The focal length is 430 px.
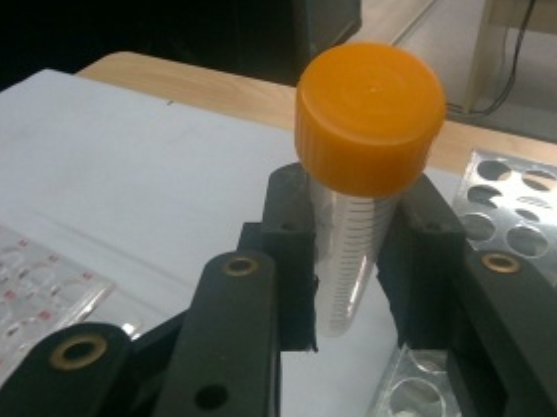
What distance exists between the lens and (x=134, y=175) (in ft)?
1.25

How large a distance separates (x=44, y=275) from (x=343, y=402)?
0.16 metres

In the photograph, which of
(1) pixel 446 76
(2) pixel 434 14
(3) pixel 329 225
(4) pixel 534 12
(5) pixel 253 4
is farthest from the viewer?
(2) pixel 434 14

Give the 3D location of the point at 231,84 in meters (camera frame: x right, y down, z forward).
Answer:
(-0.054, -0.147, 0.516)

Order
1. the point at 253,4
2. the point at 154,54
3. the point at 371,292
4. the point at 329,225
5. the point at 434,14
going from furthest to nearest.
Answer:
the point at 434,14, the point at 154,54, the point at 253,4, the point at 371,292, the point at 329,225

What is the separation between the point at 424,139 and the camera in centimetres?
6.1

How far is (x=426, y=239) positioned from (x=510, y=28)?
1.52 meters

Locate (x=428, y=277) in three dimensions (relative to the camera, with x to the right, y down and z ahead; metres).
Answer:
(0.027, 0.012, 0.077)

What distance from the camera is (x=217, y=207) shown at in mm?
340

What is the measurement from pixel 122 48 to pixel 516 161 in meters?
1.42

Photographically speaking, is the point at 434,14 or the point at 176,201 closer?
the point at 176,201

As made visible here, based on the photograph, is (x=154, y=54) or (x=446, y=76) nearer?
(x=154, y=54)

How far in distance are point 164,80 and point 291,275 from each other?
20.09 inches

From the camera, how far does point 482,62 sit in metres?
1.42

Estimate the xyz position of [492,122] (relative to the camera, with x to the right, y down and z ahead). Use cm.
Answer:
(77.1, -31.2, 149.4)

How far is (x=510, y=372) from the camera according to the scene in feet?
0.18

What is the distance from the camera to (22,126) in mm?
458

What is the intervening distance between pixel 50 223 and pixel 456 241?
1.132 feet

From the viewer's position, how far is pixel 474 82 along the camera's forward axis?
1.47m

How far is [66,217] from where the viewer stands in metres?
0.35

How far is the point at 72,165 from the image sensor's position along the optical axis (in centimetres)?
40.0

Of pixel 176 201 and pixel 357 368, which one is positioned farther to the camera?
pixel 176 201

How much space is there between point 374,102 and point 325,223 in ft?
0.09
